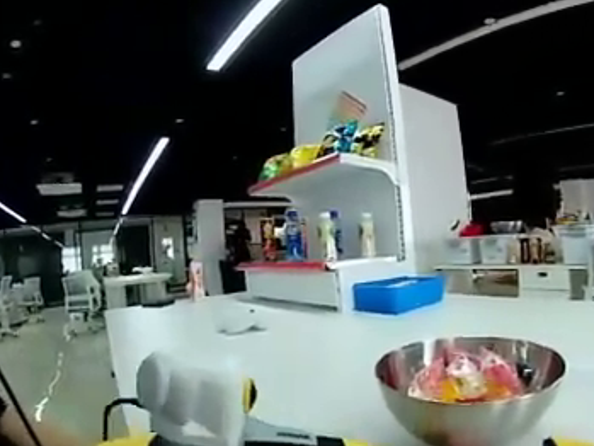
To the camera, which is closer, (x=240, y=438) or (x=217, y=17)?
(x=240, y=438)

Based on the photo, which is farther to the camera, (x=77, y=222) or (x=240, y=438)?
(x=77, y=222)

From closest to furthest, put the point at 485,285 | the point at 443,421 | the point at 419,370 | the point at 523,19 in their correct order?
the point at 443,421
the point at 419,370
the point at 523,19
the point at 485,285

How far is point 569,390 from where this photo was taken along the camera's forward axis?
1.112 ft

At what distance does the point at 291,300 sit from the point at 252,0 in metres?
1.945

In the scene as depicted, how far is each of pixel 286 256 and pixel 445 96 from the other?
3556mm

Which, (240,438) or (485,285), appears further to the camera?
(485,285)

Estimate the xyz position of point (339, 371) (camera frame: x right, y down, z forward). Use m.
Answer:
(0.070, 0.256, 0.578)

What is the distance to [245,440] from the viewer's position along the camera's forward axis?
0.776 feet

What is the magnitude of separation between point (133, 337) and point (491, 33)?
347.7 centimetres

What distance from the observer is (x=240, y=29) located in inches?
91.66

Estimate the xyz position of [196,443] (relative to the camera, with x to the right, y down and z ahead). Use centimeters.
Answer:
(-6.5, 12.9, 18.1)

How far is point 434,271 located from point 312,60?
2108mm

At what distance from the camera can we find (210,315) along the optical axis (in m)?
1.292

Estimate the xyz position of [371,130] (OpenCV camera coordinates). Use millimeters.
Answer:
(298, -386, 1420)

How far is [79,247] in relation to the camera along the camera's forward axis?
6.398 meters

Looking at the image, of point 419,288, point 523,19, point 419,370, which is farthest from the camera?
point 523,19

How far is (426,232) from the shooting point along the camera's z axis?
311.5 centimetres

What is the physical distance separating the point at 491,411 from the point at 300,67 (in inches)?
79.93

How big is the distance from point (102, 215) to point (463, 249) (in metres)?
6.816

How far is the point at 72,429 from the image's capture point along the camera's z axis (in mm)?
1806

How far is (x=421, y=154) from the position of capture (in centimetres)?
324.0

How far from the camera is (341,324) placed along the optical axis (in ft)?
3.181
